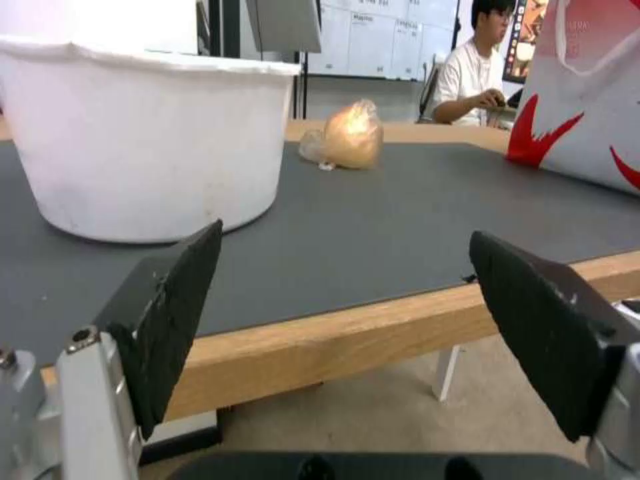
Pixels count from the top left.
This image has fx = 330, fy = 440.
In this image, the depth of the spot at pixel (300, 323) is roughly 0.20 m.
Along the camera's viewing axis, the spot at pixel (602, 203) is 0.43 m out.
The nearer to the camera, of the spot at pixel (527, 263) and the spot at pixel (83, 140), is the spot at pixel (527, 263).
The direct distance between the spot at pixel (492, 107) and the spot at pixel (300, 323) works out to 1.92 m.
The distance between the lens and the spot at pixel (492, 107) is 1.76 m.
Taking depth into account, the spot at pixel (76, 218) and the spot at pixel (602, 203) are 0.58 m apart.
Looking through the camera, the spot at pixel (397, 46) is about 3.07 m away.
